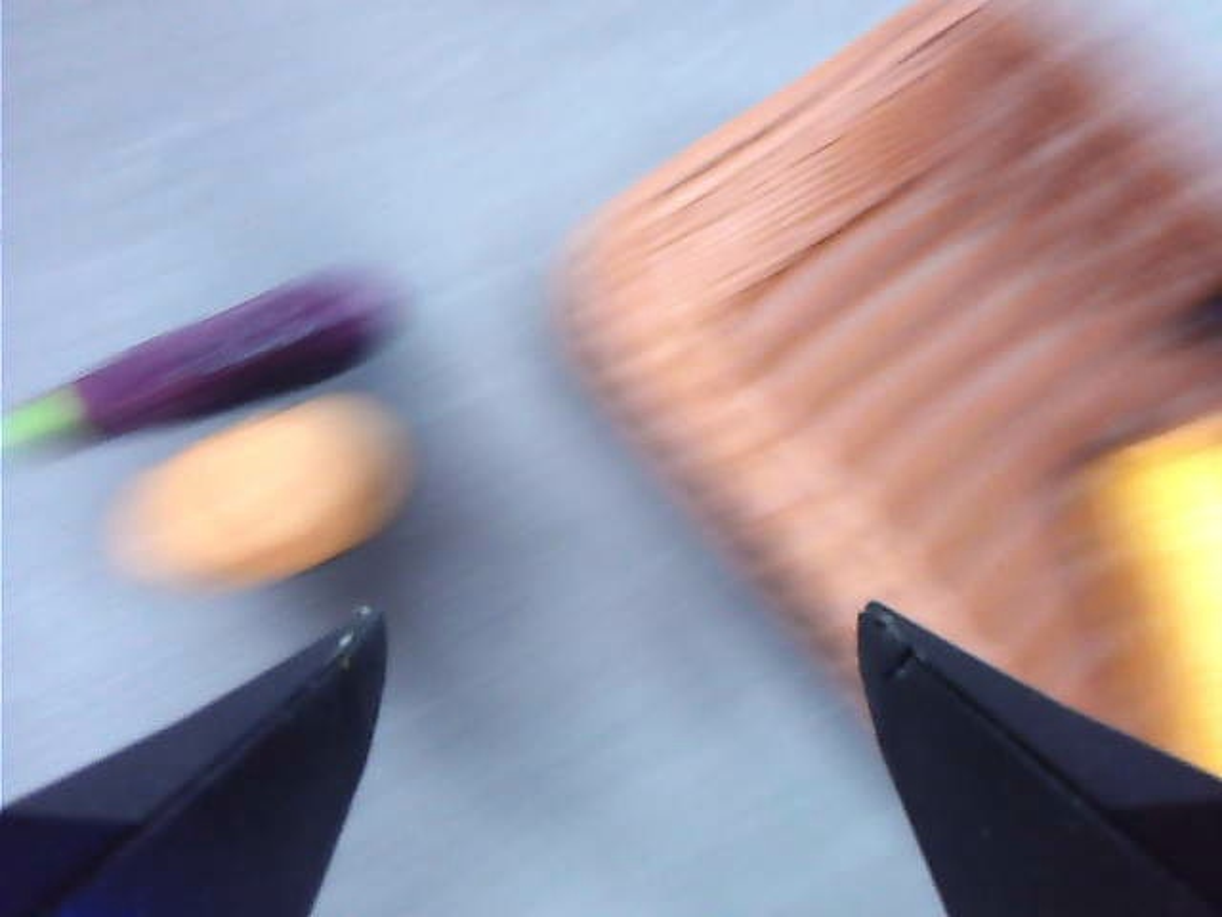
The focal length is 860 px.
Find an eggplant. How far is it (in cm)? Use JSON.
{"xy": [312, 325], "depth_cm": 37.9}
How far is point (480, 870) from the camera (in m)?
0.313
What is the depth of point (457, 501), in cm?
38.2
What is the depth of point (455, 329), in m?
0.426
